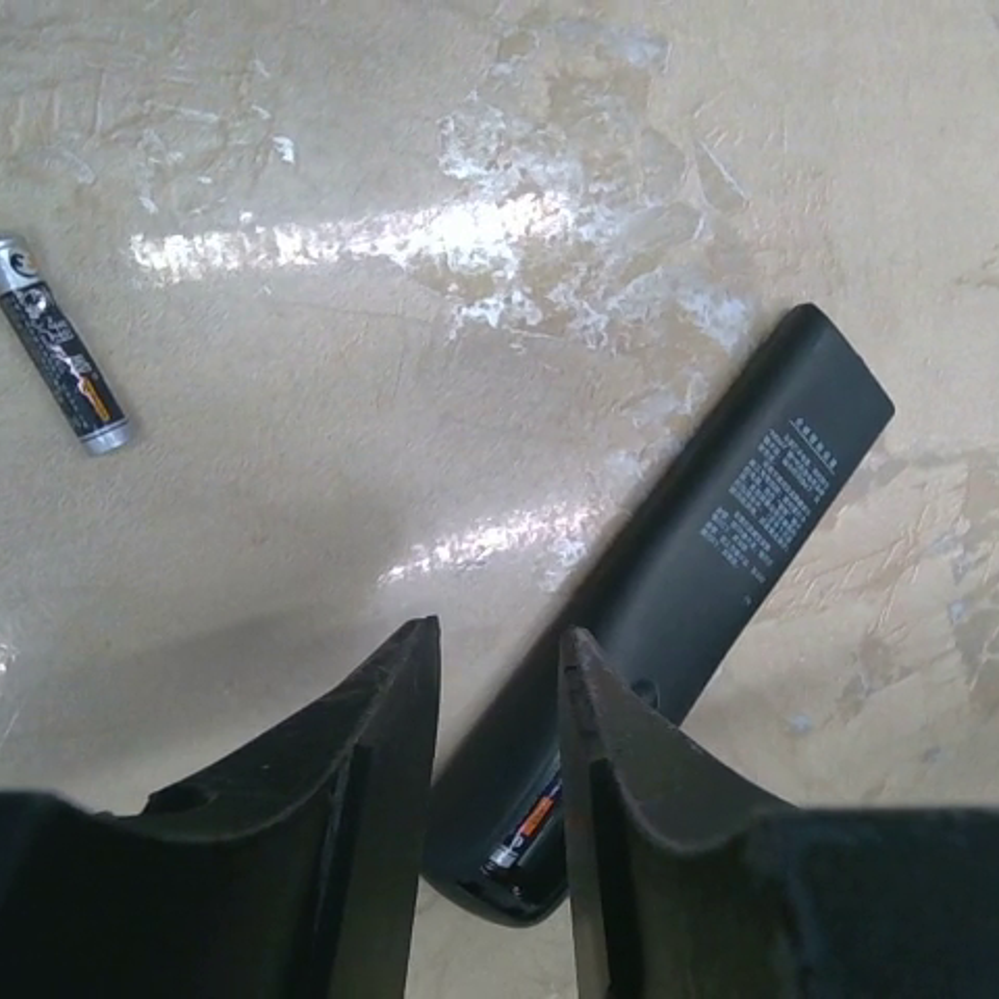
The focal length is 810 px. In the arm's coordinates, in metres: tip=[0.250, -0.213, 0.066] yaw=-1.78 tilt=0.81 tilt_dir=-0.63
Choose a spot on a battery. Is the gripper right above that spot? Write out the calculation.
Battery: pixel (3, 261)
Going straight down, the gripper lands at: (415, 582)
Gap right in the image ≈ -0.080 m
Gap up in the image ≈ 0.068 m
Image right, in the arm's axes = (cos(yaw), sin(yaw)) = (cos(-1.78), sin(-1.78)) = (-0.208, -0.978)
Image up, in the arm's axes = (-sin(yaw), cos(yaw)) = (0.978, -0.208)
Move = gap right · image right + gap up · image up = -0.080 · (-0.208, -0.978) + 0.068 · (0.978, -0.208) = (0.083, 0.064) m
Target = tip + move = (0.250, -0.213) + (0.083, 0.064) = (0.333, -0.149) m
Length of the move = √(0.083² + 0.064²) = 0.105 m
Lined up (within 0.02 m)? 0.105 ≥ 0.02, so no
